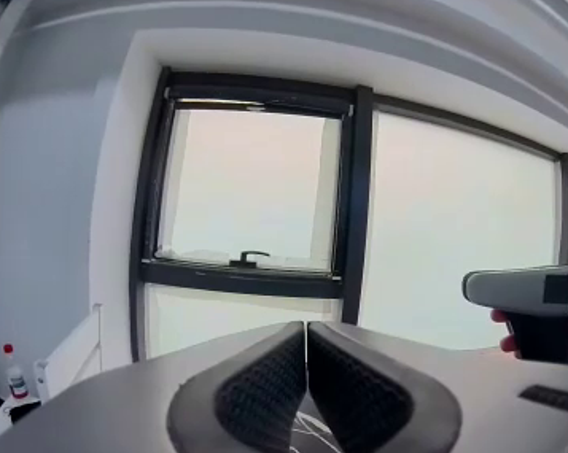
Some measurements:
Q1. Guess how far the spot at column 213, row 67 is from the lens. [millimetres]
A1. Roughly 920 mm.

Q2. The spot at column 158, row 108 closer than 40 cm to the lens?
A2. No.

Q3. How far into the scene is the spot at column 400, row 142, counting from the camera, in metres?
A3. Roughly 1.043 m.

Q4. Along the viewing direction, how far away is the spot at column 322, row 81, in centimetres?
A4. Roughly 95.8 cm.

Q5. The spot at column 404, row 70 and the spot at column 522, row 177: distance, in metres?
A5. Roughly 1.101 m.

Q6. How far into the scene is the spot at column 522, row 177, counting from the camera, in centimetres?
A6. Roughly 105.8 cm.

